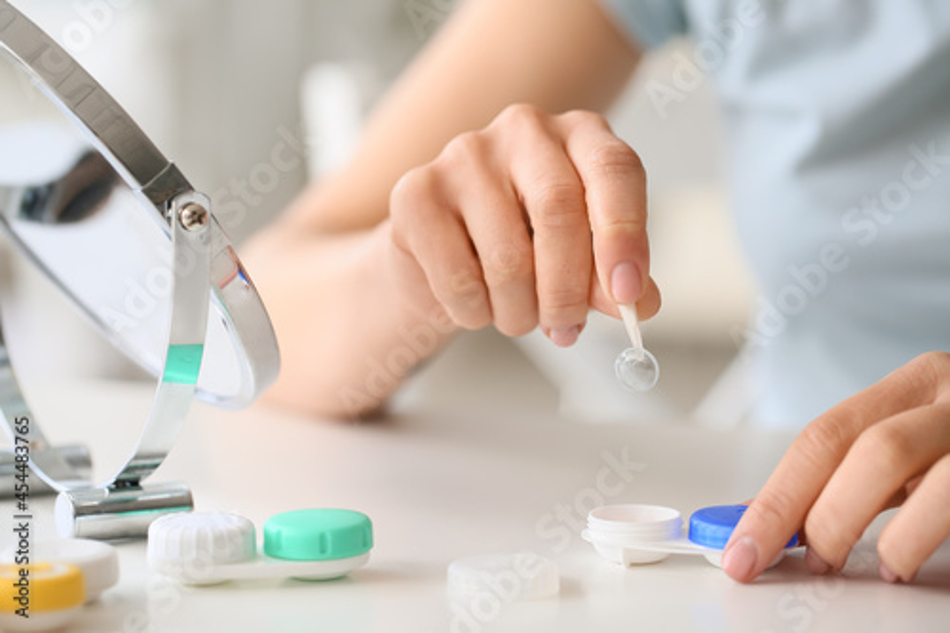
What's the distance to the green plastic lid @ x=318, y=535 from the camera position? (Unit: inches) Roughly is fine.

Somewhere near 19in.

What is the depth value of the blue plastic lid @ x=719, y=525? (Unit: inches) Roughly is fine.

Its depth is about 19in.

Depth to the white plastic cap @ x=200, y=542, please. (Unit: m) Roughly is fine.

About 0.47m from the camera.

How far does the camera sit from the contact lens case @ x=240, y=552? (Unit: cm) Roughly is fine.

Roughly 47cm from the viewpoint.

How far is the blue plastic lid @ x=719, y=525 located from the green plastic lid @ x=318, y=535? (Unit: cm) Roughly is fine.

~12cm

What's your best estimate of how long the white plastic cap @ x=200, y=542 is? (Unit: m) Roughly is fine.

Around 0.03m long.

